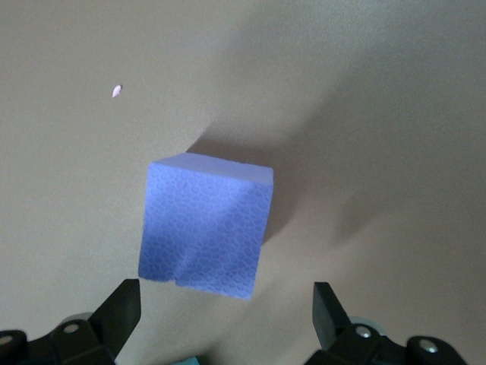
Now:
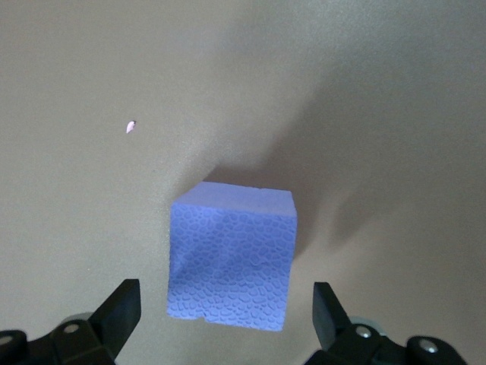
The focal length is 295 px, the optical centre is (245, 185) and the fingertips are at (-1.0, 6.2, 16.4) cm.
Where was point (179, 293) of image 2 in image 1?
[151, 255]
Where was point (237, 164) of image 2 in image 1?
[222, 139]
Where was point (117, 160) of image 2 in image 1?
[101, 124]
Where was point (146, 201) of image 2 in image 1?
[128, 168]
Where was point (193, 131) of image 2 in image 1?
[180, 101]
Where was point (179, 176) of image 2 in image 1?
[163, 146]
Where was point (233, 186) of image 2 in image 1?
[216, 159]
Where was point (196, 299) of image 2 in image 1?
[168, 261]
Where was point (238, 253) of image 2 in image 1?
[212, 218]
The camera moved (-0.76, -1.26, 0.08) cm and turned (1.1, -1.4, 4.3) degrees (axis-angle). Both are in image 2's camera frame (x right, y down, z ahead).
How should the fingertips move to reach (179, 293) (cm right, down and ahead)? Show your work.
Same point in image 1: (151, 255)
Lens distortion: small
Without the rotation = (151, 255) rotated by (-1.1, 1.4, -4.3) degrees = (164, 267)
Shift in y = 267 - 293 = -26 px
Pixels from centre = 267 - 185 = 82 px
Depth = (focal length * move down - pixels from centre * move ahead) / shift = (295 * (-1.26) - 82 * 0.08) / (-26) = (-371.7 - 6.56) / (-26) = -378.26 / (-26) = 14.5 cm
Right of the camera = (x - centre x) * depth / focal length = (179 - 245) * 14.5 / 295 = -3.2 cm
Down from the camera = (y - centre y) * depth / focal length = (293 - 185) * 14.5 / 295 = 5.3 cm
From the fingertips = (right, down, depth) - fingertips = (-3.2, 5.3, 14.5) - (-1.0, 6.2, 16.4) = (-2.2, -0.9, -1.9) cm
If I closed now, would that point be between the fingertips? maybe
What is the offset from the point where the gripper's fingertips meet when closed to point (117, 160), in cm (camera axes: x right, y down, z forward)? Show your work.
Same point in image 1: (101, 124)
Lens distortion: small
Without the rotation = (101, 124) rotated by (-1.1, 1.4, -4.3) degrees = (106, 141)
Shift in y = 141 - 160 = -19 px
Pixels from centre = 141 - 185 = -44 px
Depth = (focal length * move down - pixels from centre * move ahead) / shift = (295 * (-1.26) - (-44) * 0.08) / (-19) = (-371.7 - (-3.52)) / (-19) = -368.18 / (-19) = 19.4 cm
Right of the camera = (x - centre x) * depth / focal length = (117 - 245) * 19.4 / 295 = -8.4 cm
Down from the camera = (y - centre y) * depth / focal length = (160 - 185) * 19.4 / 295 = -1.6 cm
From the fingertips = (right, down, depth) - fingertips = (-8.4, -1.6, 19.4) - (-1.0, 6.2, 16.4) = (-7.4, -7.8, 3.0) cm
If I closed now, would that point be between the fingertips? no
